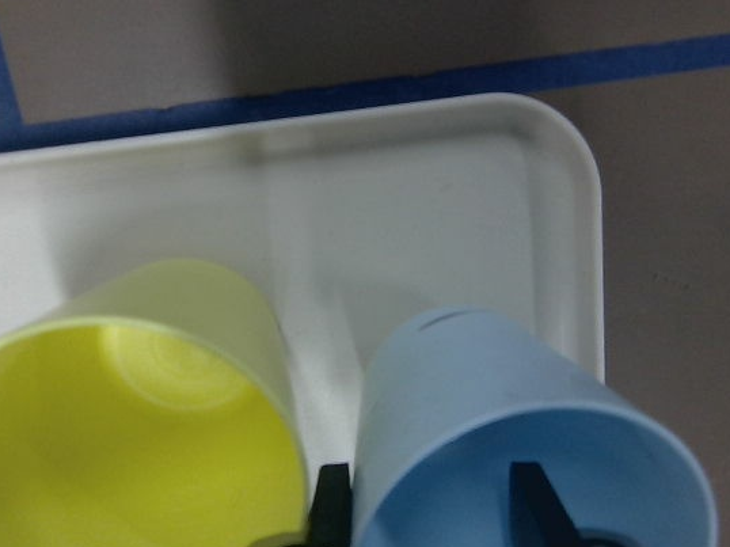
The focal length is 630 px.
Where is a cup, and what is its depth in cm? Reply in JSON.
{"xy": [466, 399], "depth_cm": 14.0}
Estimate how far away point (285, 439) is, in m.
0.179
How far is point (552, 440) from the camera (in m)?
0.189
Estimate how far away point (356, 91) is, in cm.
19.3
